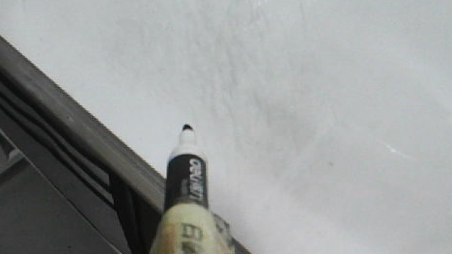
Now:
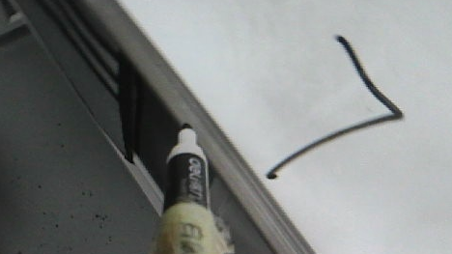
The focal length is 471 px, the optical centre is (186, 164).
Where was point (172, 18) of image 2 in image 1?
[143, 123]
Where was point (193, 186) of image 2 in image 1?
moved
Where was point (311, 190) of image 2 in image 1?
[302, 250]
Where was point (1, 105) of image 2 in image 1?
[10, 240]
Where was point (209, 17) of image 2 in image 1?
[174, 115]
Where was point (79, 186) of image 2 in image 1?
out of view
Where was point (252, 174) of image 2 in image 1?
[244, 247]
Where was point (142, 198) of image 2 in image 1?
out of view
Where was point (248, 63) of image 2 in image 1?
[217, 146]
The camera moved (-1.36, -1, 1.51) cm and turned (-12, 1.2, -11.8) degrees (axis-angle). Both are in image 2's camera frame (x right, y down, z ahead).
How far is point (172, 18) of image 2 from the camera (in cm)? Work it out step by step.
Match in image 1: (143, 123)
Lens distortion: small
Without the rotation = (143, 123) rotated by (12, -1.2, 11.8) degrees = (151, 11)
Parallax in x = 151 - 172 = -21 px
Pixels from centre = 151 - 186 = -35 px
Depth = (focal length * move right - pixels from centre * move ahead) / parallax = (471 * (-1.36) - (-35) * 1.51) / (-21) = (-640.56 - (-52.85)) / (-21) = -587.71 / (-21) = 28.0 cm
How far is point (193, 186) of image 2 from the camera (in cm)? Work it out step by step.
Match in image 1: it moved, so can't triangulate
Estimated depth ~ 14.5 cm
